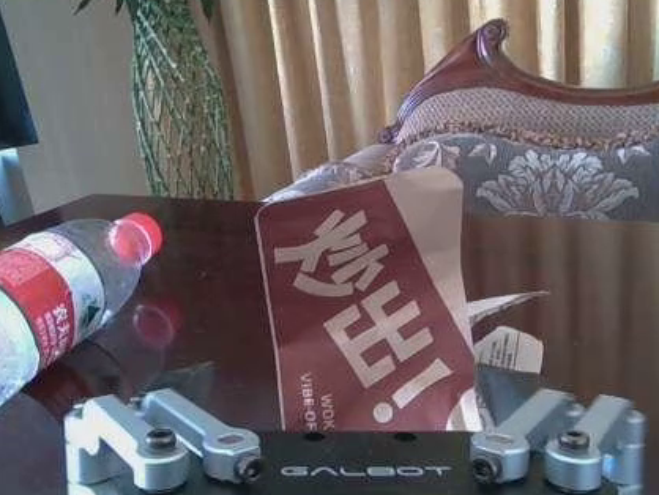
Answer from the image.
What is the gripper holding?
It doesn't appear to be holding anything
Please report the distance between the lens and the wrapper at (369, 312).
It's about 0.21 metres away.
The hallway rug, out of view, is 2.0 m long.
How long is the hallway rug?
The hallway rug is 2.0 m long.
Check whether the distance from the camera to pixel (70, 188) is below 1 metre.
No.
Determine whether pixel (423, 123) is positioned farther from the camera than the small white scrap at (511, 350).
Yes.
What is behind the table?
An ornate chair with floral upholstery
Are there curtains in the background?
Yes, there are curtains in the background.
